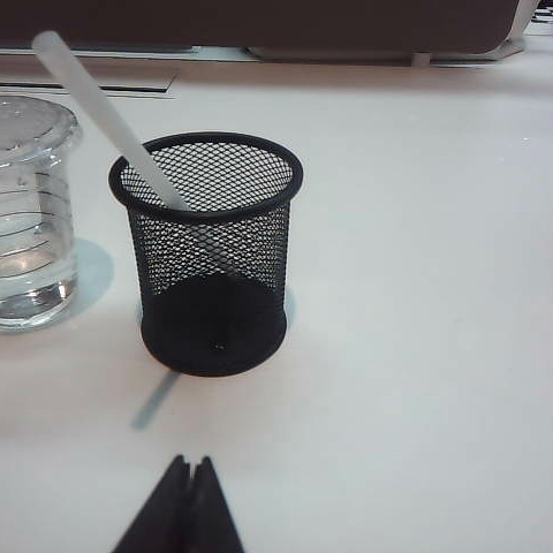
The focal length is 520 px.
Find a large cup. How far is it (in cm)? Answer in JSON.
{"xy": [211, 259], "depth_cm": 23.3}
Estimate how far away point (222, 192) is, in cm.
28.1
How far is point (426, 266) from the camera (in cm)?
35.0
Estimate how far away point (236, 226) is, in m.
0.22
